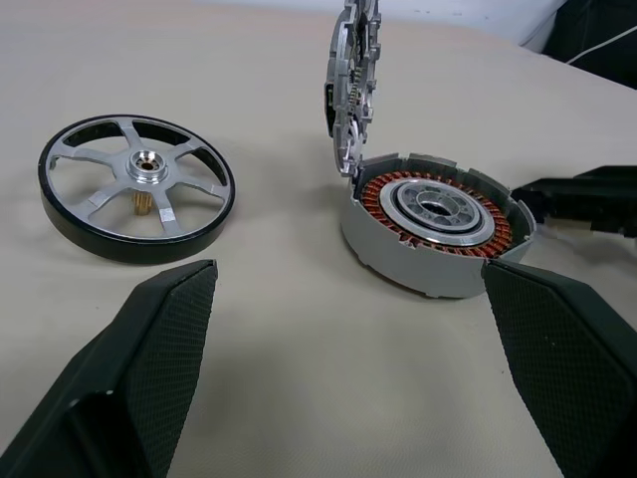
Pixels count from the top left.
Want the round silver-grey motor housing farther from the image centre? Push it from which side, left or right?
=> Left
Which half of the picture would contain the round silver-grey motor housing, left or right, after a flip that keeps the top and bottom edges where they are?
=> Left
